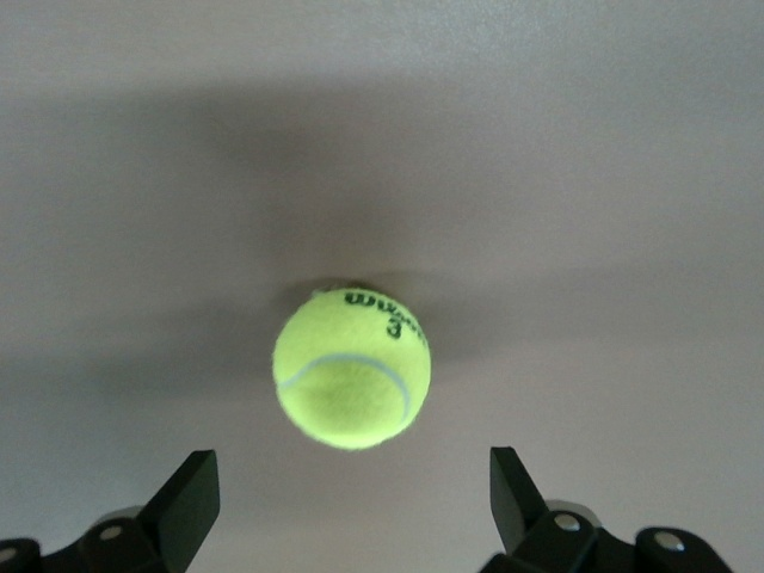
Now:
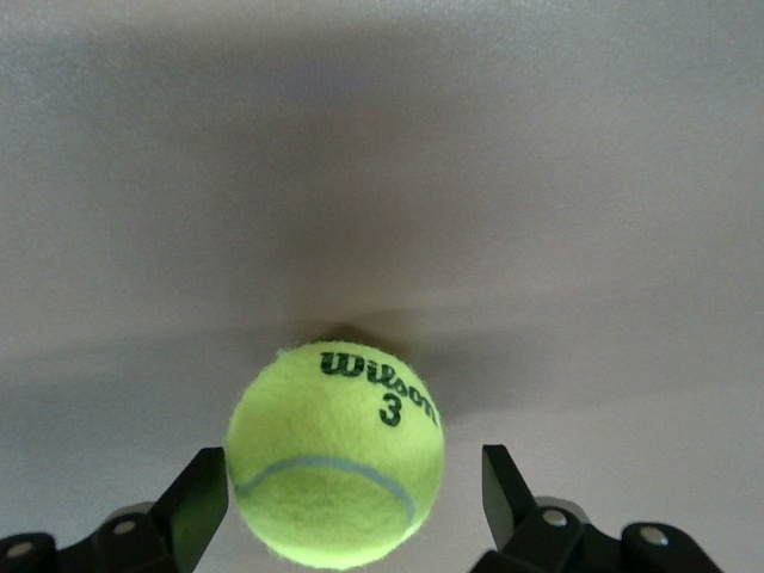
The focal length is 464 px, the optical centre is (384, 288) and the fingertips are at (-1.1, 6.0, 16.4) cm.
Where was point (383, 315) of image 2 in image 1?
[388, 274]
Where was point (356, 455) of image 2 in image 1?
[371, 353]
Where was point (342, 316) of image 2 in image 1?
[354, 275]
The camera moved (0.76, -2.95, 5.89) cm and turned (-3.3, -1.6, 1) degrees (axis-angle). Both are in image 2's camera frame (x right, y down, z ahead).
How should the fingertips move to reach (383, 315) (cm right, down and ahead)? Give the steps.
Same point in image 1: (388, 274)
Lens distortion: small
Corrected for the turn = (388, 274) rotated by (3.3, 1.6, -1) degrees = (401, 247)
Shift in y = 247 - 315 = -68 px
Pixels from centre = 247 - 288 = -41 px
Depth = (focal length * move down - pixels from centre * move ahead) / shift = (464 * (-2.95) - (-41) * 5.89) / (-68) = (-1368.8 - (-241.49)) / (-68) = -1127.31 / (-68) = 16.6 cm
Right of the camera = (x - centre x) * depth / focal length = (383 - 384) * 16.6 / 464 = 0.0 cm
Down from the camera = (y - centre y) * depth / focal length = (315 - 288) * 16.6 / 464 = 1.0 cm
From the fingertips = (right, down, depth) - fingertips = (0.0, 1.0, 16.6) - (-1.1, 6.0, 16.4) = (1.1, -5.0, 0.2) cm
Is that point where the fingertips would close? no
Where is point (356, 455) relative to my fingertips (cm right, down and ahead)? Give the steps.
Same point in image 1: (371, 353)
Lens distortion: small
Corrected for the turn = (371, 353) rotated by (3.3, 1.6, -1) degrees = (385, 326)
Shift in y = 326 - 455 = -129 px
Pixels from centre = 326 - 288 = 38 px
Depth = (focal length * move down - pixels from centre * move ahead) / shift = (464 * (-2.95) - 38 * 5.89) / (-129) = (-1368.8 - 223.82) / (-129) = -1592.62 / (-129) = 12.3 cm
Right of the camera = (x - centre x) * depth / focal length = (356 - 384) * 12.3 / 464 = -0.7 cm
Down from the camera = (y - centre y) * depth / focal length = (455 - 288) * 12.3 / 464 = 4.4 cm
From the fingertips = (right, down, depth) - fingertips = (-0.7, 4.4, 12.3) - (-1.1, 6.0, 16.4) = (0.4, -1.6, -4.1) cm
Is that point where the fingertips would close? no
